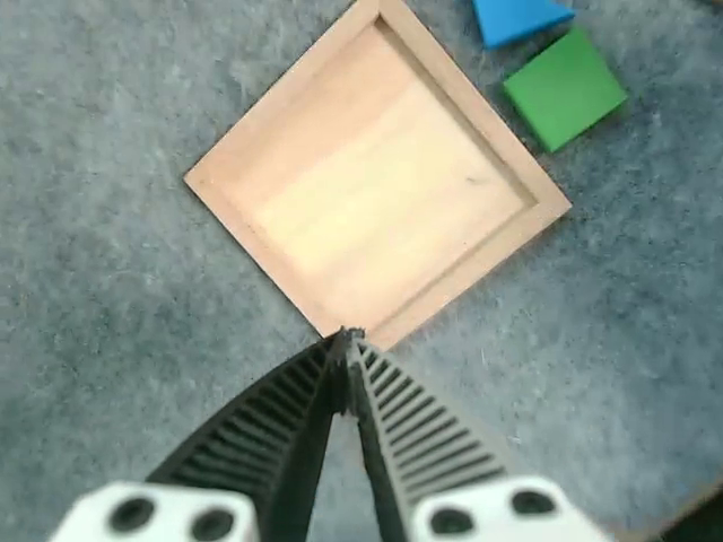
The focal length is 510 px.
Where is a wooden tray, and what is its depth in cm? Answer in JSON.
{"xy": [373, 180], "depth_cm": 22.5}
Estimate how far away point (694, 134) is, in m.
0.207
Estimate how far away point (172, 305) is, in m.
0.252
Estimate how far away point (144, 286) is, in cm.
25.2
